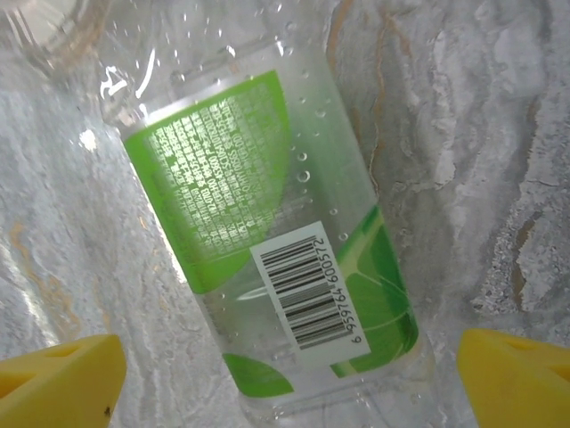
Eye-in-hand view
Question: quick one: x, y, z of the bottle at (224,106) from the camera in mm? axes x right, y down, z forward.
Answer: -13, -22, 72

Question: Determine the vector, in mm, from the camera's origin to the barcode label, with components along x right, y down, z forward.
Answer: 2, 11, 79

